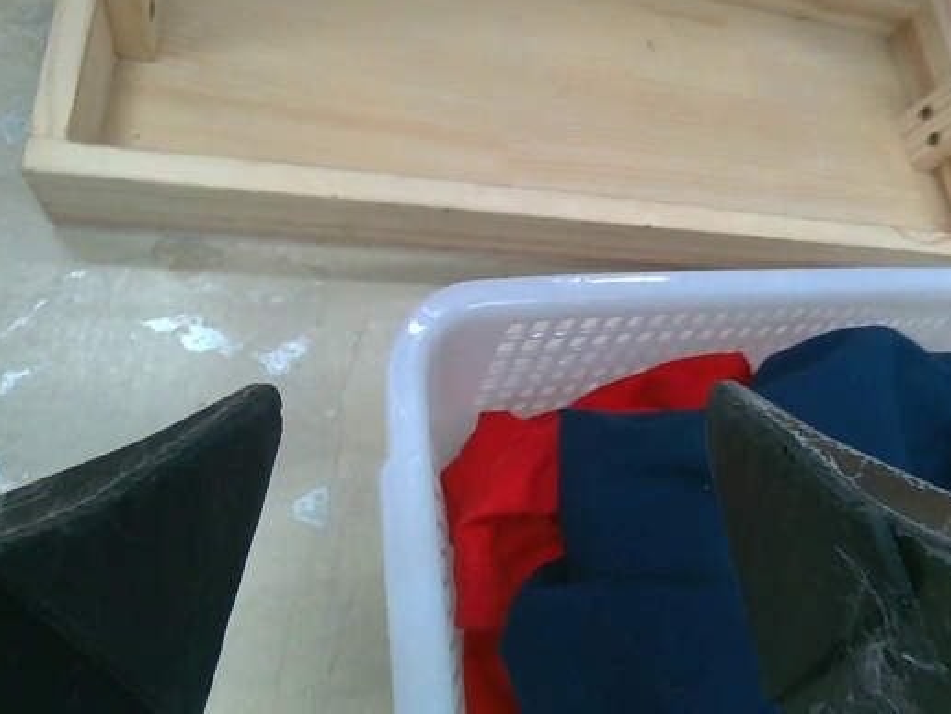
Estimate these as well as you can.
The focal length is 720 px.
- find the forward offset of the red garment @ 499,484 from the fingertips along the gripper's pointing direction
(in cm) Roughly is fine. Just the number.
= 5
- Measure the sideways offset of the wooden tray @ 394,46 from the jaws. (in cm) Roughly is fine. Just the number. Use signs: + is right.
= -7
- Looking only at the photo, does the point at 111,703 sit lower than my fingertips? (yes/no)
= Yes.
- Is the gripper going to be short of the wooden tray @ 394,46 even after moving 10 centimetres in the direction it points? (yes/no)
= Yes.
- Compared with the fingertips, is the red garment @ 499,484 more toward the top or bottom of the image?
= Bottom.
